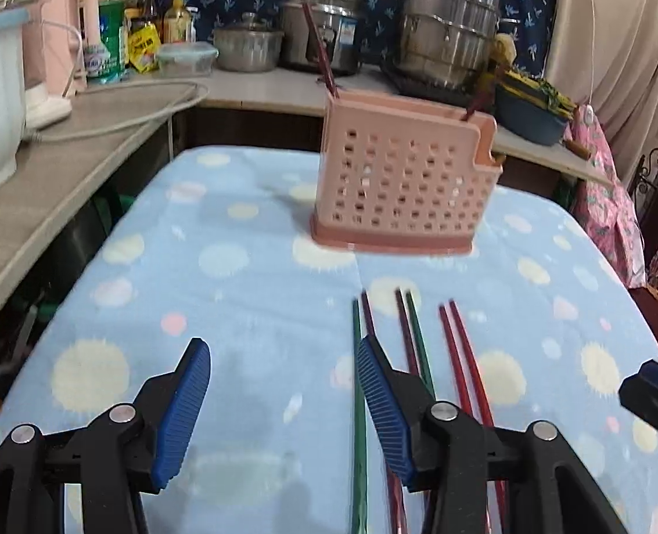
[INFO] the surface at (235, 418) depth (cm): 21.2
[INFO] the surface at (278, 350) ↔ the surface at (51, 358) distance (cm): 17.8
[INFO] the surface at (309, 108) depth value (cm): 62.1
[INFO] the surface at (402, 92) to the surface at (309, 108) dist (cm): 34.4
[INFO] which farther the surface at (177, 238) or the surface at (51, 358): surface at (177, 238)
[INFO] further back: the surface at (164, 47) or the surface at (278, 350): surface at (164, 47)
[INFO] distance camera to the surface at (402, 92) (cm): 83.0
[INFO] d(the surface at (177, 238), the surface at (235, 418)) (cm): 19.9
